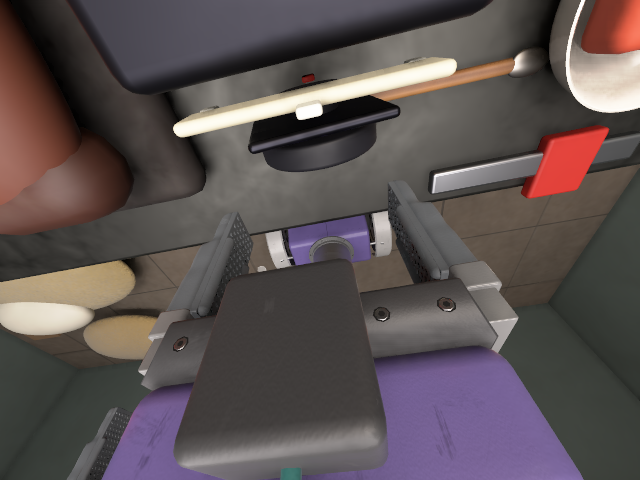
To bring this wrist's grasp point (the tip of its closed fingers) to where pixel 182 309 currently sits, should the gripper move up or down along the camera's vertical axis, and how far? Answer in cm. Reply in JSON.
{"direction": "down", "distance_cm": 4.4}

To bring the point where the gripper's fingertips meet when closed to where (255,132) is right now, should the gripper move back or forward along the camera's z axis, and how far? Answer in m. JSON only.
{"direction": "forward", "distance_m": 0.026}

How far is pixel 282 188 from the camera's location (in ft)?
1.28

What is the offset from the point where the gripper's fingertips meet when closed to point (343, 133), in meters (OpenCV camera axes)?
(0.021, -0.062, 0.018)

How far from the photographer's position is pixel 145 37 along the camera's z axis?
0.13 m

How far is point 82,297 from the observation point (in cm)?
138.9

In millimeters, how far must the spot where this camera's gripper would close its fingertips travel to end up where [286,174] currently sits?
239

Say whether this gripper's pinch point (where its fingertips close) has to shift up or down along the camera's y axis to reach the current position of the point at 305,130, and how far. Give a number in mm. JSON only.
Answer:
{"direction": "up", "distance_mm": 58}

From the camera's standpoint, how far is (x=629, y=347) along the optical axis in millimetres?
1441

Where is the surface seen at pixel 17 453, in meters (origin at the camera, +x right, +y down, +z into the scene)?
(-2.388, 1.685, 1.878)

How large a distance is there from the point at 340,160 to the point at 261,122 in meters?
0.08

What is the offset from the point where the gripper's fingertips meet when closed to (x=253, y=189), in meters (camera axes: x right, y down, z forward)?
(-0.105, -0.066, 0.231)

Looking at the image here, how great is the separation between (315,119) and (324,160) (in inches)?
1.23

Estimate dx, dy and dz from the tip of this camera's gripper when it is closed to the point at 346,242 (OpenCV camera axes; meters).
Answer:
(0.114, 0.027, 0.836)

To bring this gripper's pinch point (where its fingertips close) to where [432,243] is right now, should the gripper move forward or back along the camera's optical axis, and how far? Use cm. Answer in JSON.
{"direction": "back", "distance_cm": 5.9}

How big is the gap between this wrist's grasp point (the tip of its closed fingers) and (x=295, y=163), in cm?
5.2

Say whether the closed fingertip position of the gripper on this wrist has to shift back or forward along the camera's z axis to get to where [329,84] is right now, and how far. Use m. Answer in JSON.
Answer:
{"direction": "back", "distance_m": 0.022}

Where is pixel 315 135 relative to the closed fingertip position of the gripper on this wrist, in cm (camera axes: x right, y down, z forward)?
(0.0, -5.5, 0.7)

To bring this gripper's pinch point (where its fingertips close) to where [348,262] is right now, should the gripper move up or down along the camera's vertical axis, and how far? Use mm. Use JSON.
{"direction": "down", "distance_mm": 22}

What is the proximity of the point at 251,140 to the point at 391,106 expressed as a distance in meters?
0.10
